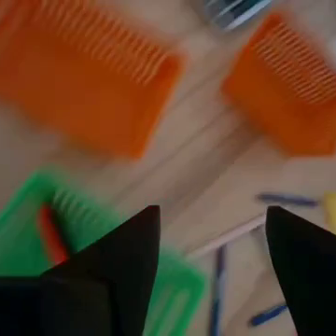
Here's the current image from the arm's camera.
how far do I still have to push forward to be even with the red pen at 50,233
Report lengths in centimeters. Answer in a sentence.
It's 11.0 cm.
I'm aiming for the red pen at 50,233: left or right from here? Tell me briefly.
The red pen at 50,233? left.
